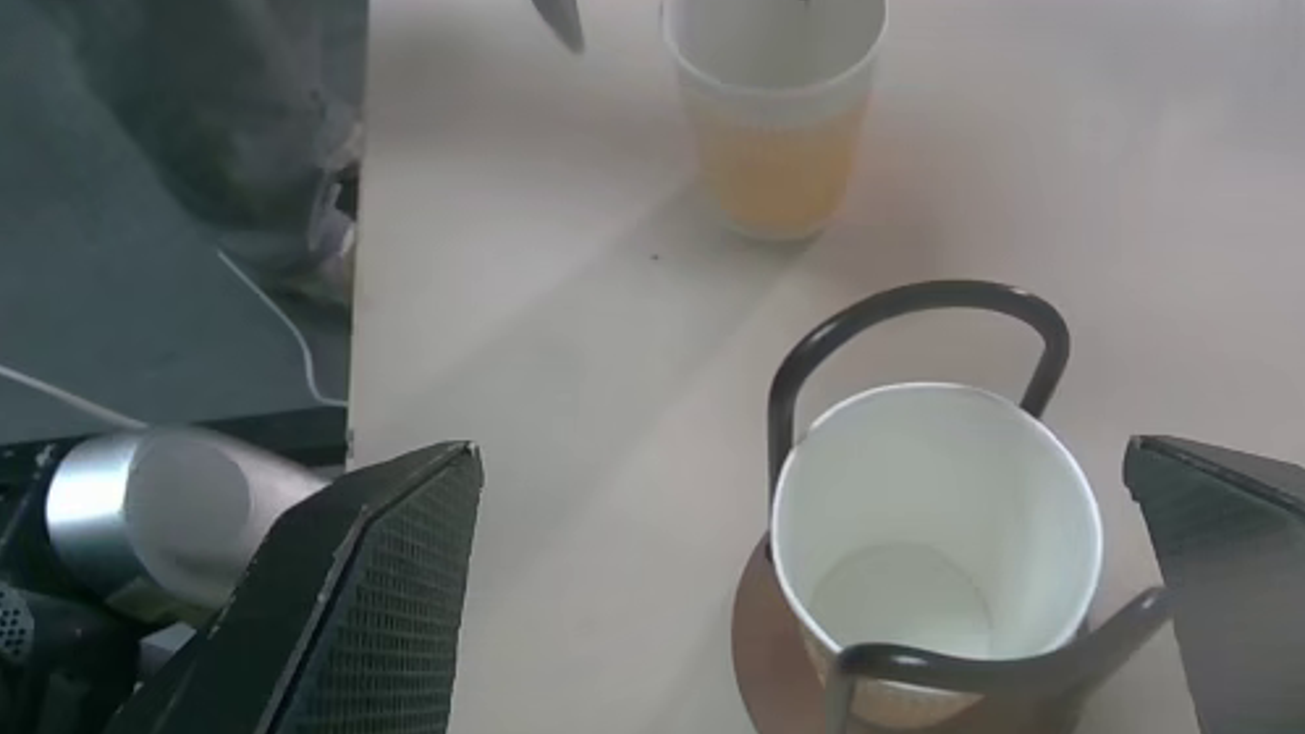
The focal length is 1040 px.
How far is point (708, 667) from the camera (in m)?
0.307
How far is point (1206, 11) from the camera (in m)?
0.429
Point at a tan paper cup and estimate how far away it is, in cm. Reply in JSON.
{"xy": [776, 64], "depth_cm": 35.7}
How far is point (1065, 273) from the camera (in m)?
0.367
